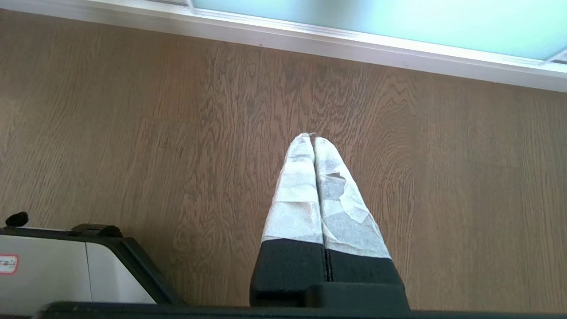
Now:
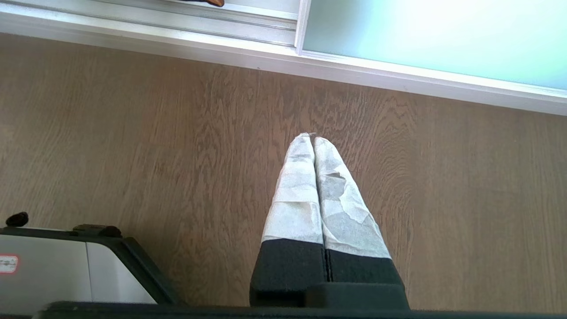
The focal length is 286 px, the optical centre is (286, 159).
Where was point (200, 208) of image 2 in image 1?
[204, 180]
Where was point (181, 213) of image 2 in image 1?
[185, 185]
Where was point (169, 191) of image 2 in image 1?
[173, 164]
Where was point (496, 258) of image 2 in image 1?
[495, 230]
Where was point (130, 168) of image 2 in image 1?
[134, 142]
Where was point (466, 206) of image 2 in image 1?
[465, 179]
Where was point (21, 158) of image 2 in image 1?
[28, 131]
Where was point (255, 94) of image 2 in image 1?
[258, 70]
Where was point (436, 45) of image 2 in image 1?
[436, 16]
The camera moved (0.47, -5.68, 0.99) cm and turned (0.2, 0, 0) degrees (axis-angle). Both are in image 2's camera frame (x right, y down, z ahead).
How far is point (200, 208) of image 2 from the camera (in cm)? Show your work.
Match in image 1: (204, 180)
Lens distortion: small
With the camera's turn undone = (204, 180) rotated by (-0.2, 0, 0) degrees = (204, 181)
Shift in y = 181 − 208 = -27 px
Pixels from centre = 181 − 159 = 22 px
Depth = (focal length × move down − pixels from centre × move ahead) / shift = (286 × (-5.68) − 22 × 0.99) / (-27) = (-1624.48 − 21.78) / (-27) = -1646.26 / (-27) = 61.0 cm
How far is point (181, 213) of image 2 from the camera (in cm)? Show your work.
Match in image 1: (185, 185)
Lens distortion: small
With the camera's turn undone = (185, 185) rotated by (-0.2, 0, 0) degrees = (185, 186)
Shift in y = 186 − 213 = -27 px
Pixels from centre = 186 − 159 = 27 px
Depth = (focal length × move down − pixels from centre × move ahead) / shift = (286 × (-5.68) − 27 × 0.99) / (-27) = (-1624.48 − 26.73) / (-27) = -1651.21 / (-27) = 61.2 cm
